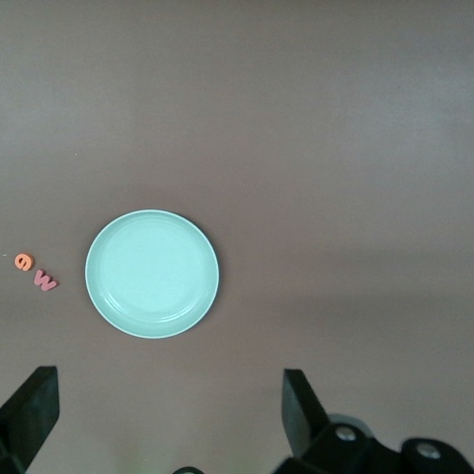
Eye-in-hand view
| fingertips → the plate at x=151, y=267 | 42.6 cm |
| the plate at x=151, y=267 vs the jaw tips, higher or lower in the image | higher |
